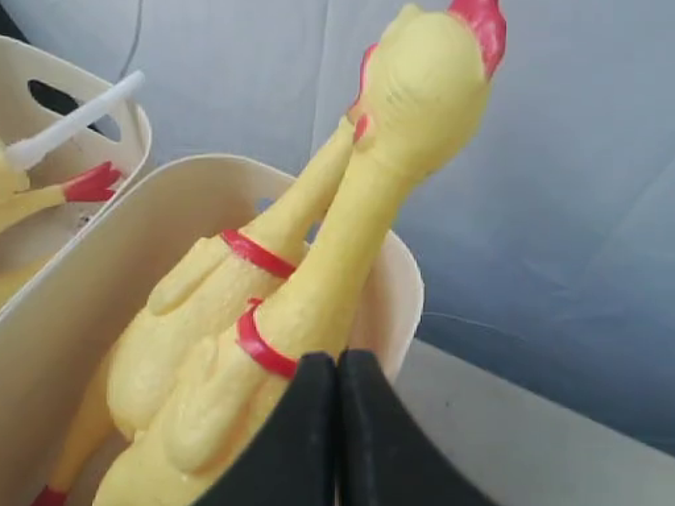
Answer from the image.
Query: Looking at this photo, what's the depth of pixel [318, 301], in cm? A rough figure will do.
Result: 25 cm
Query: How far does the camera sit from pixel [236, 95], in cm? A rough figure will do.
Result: 57 cm
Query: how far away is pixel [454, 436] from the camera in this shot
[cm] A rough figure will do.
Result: 46 cm
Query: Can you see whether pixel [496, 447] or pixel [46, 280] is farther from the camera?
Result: pixel [496, 447]
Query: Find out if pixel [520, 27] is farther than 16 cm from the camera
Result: yes
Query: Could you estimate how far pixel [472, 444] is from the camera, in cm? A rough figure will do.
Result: 46 cm
